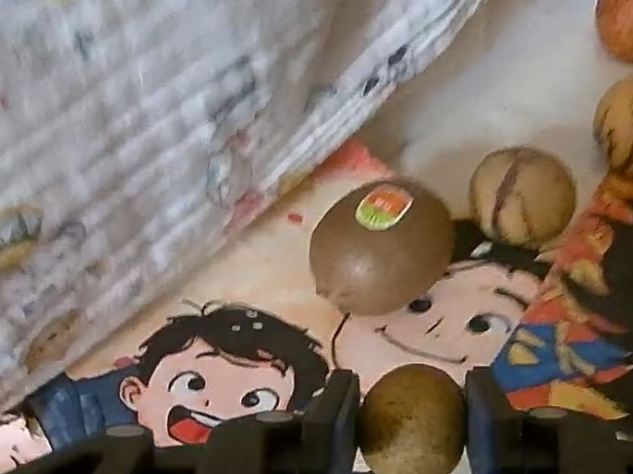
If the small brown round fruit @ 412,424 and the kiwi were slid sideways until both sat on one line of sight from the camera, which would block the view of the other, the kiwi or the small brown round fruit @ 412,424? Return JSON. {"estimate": "the small brown round fruit"}
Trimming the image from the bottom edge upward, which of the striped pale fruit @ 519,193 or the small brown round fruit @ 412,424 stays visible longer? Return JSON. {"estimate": "the striped pale fruit"}
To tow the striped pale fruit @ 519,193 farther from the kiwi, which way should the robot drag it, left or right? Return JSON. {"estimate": "right"}
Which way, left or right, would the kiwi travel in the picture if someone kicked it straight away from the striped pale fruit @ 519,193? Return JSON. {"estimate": "left"}
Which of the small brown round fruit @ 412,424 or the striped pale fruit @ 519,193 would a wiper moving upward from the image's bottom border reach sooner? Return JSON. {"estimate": "the small brown round fruit"}
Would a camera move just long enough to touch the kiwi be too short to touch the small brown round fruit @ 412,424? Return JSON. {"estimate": "no"}
